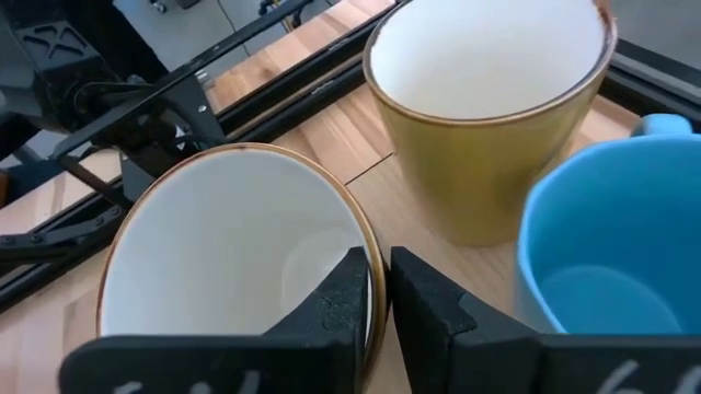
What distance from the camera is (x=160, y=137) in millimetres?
343

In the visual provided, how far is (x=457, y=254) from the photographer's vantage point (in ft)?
0.82

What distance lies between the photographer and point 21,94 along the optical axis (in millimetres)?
274

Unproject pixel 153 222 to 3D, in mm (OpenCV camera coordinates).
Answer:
(-70, 9, 129)

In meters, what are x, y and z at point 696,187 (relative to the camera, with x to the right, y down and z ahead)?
(0.124, -0.004, 0.126)

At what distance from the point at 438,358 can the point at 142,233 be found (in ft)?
0.36

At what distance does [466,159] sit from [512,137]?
0.062 ft

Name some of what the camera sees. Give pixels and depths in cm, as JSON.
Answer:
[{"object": "blue mug", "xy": [613, 252], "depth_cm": 17.1}]

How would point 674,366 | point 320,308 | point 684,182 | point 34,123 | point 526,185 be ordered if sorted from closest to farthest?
1. point 674,366
2. point 320,308
3. point 684,182
4. point 526,185
5. point 34,123

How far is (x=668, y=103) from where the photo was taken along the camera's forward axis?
269mm

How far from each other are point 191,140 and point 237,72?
0.637 feet

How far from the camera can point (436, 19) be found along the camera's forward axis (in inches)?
6.64

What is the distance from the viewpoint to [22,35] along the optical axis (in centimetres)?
26.3

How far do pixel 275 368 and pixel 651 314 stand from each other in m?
0.20

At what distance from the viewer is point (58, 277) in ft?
1.31

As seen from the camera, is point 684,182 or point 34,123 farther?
point 34,123

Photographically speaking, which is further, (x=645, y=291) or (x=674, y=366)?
(x=645, y=291)

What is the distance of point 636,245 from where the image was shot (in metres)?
0.16
